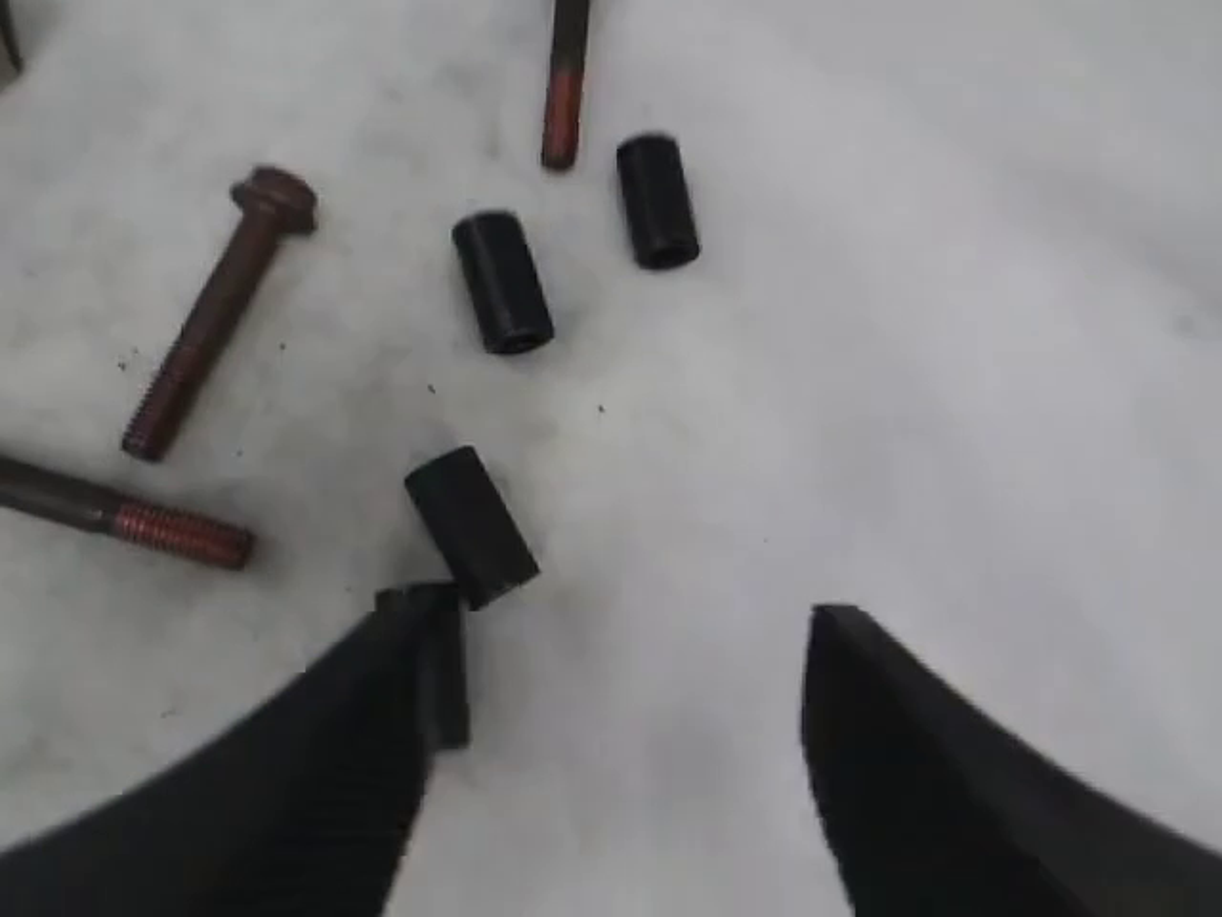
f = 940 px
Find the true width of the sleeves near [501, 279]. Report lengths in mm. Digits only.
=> 17
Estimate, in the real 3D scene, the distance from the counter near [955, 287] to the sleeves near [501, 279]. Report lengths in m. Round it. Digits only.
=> 0.14
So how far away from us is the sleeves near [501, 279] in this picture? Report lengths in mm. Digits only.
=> 228
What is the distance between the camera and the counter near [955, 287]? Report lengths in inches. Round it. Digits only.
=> 11
